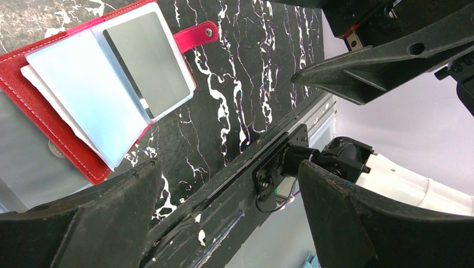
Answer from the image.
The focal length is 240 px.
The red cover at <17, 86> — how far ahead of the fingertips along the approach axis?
Estimated 3.4 cm.
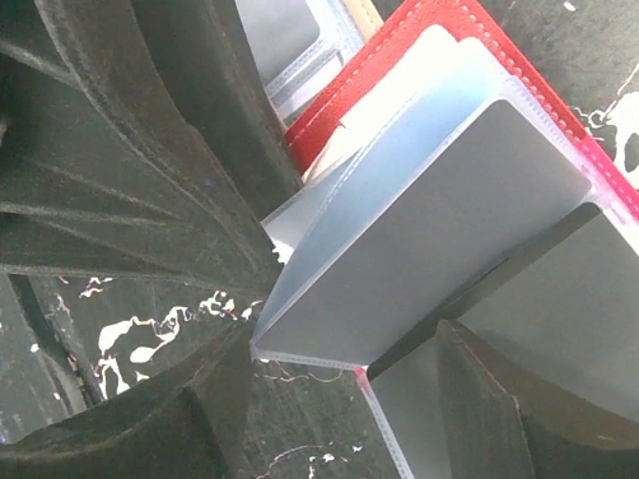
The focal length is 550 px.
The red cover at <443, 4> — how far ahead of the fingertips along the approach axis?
Estimated 5.8 cm.
